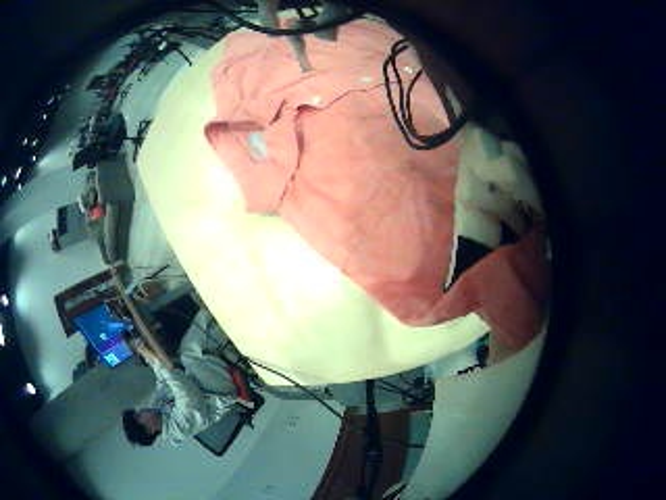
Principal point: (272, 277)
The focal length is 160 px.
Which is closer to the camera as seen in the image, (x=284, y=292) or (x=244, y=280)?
(x=284, y=292)

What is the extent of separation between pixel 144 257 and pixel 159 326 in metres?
1.659

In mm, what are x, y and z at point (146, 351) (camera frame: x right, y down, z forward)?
(-780, 461, 744)

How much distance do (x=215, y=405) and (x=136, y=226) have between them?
2956mm

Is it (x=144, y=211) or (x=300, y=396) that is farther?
(x=144, y=211)

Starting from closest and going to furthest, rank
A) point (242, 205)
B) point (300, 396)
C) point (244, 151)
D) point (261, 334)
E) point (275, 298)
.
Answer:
point (244, 151) < point (242, 205) < point (275, 298) < point (261, 334) < point (300, 396)

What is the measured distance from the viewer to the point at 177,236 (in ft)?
1.034

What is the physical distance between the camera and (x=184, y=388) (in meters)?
0.693

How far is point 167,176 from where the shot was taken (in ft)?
0.868

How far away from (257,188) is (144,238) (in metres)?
2.824

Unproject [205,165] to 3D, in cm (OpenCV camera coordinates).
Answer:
(-11.3, -18.9, 21.5)

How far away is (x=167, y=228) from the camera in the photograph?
32.6cm

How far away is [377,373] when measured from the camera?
212 mm

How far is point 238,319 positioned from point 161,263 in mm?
2305

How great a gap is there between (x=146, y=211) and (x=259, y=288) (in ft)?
8.299

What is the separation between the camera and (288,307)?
0.246m

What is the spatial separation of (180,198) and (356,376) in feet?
1.601

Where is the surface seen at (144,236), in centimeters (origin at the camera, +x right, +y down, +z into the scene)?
(-205.4, -65.8, 202.8)

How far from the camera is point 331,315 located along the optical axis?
0.705 ft

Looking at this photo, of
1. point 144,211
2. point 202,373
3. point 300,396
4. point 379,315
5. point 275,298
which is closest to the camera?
point 379,315

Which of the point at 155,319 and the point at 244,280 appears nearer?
the point at 244,280

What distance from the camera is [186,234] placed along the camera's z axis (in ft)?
0.975

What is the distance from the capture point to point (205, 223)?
0.261 metres
